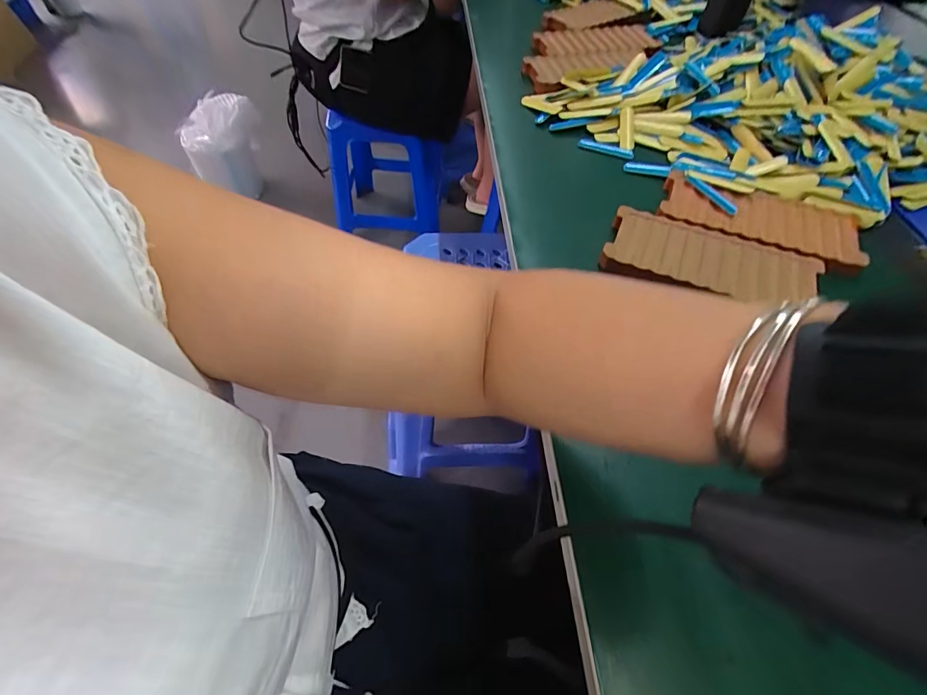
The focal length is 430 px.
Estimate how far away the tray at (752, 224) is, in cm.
40.6
